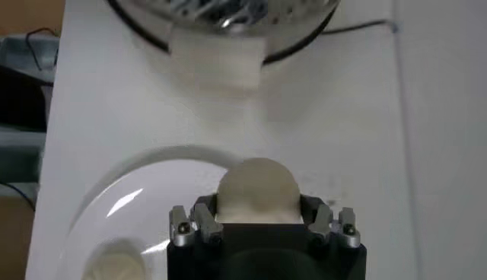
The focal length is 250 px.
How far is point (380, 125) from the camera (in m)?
0.449
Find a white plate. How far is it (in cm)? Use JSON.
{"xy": [90, 221], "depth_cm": 34.2}
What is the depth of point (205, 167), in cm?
37.2
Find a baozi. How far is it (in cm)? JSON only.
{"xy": [257, 191], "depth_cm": 22.0}
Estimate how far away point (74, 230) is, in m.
0.335
